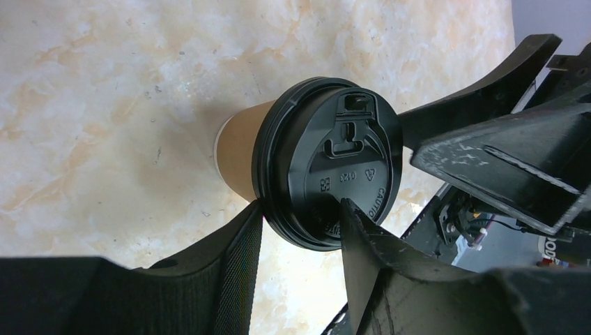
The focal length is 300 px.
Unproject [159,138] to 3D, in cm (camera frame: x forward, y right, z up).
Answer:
(18.9, -8.8, 1.8)

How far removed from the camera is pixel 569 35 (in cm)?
51.2

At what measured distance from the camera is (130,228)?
18.4 centimetres

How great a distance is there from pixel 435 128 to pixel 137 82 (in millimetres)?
192

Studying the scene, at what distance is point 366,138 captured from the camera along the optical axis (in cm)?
15.1

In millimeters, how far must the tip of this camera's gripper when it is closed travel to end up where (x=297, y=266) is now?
139

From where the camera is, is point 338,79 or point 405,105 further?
point 405,105

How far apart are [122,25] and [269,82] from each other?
101 millimetres

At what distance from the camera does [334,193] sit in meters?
0.144

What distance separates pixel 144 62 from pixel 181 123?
4.1 centimetres

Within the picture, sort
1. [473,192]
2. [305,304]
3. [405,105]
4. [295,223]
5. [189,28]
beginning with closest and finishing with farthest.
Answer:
[295,223] → [473,192] → [189,28] → [305,304] → [405,105]

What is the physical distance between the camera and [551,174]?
154 mm

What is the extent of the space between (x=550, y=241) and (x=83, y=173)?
2.889 ft

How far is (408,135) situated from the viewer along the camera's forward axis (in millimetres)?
204

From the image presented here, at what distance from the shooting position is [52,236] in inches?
6.33

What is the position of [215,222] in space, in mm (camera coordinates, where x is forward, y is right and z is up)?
(217, -61, -40)

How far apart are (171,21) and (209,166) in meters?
0.095

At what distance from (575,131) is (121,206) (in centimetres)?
24.8

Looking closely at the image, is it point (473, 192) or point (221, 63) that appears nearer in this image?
point (473, 192)

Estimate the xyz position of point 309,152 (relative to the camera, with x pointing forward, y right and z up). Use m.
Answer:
(0.130, 0.004, 0.006)

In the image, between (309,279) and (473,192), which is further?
(309,279)

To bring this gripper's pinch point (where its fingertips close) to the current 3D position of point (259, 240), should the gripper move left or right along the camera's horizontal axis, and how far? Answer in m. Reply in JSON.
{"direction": "left", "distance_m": 0.018}

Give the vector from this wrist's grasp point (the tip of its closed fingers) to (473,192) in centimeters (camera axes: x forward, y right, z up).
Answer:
(0.6, 9.0, 0.7)

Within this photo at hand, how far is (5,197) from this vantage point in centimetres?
14.8

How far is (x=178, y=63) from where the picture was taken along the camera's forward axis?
0.190 m

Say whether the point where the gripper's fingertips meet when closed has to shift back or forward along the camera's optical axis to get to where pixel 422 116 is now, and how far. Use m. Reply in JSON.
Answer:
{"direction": "forward", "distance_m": 0.049}

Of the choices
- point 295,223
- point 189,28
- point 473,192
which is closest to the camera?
point 295,223
